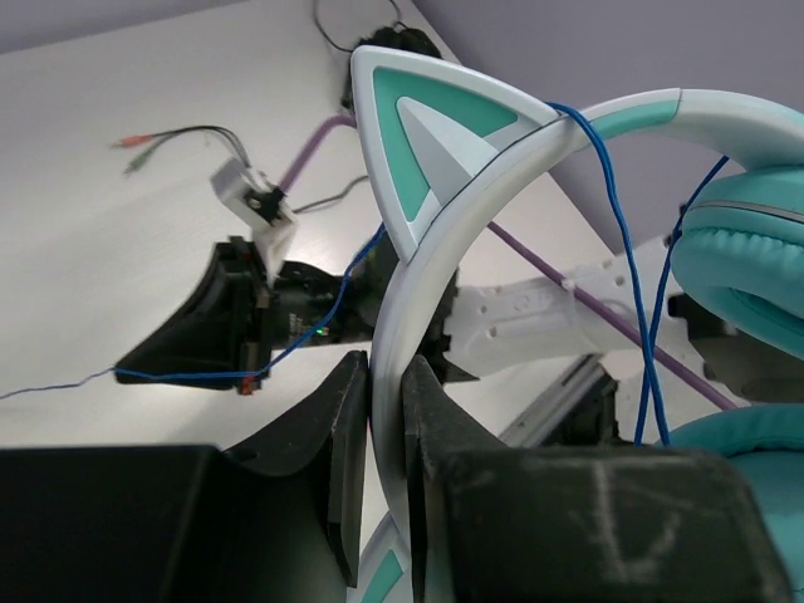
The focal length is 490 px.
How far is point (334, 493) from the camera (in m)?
0.08
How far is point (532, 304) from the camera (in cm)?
34.7
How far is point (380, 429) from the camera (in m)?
0.13
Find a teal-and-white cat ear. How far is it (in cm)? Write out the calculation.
Pixel: (436, 118)
Edge pixels: (352, 58), (471, 179)
Span in the image = sqrt((471 - 352)^2 + (179 - 58)^2) = 170 px
Physical span: about 4.0 cm
Depth = focal length * physical span / span in the image = 490 * 4.0 / 170 = 11.5 cm
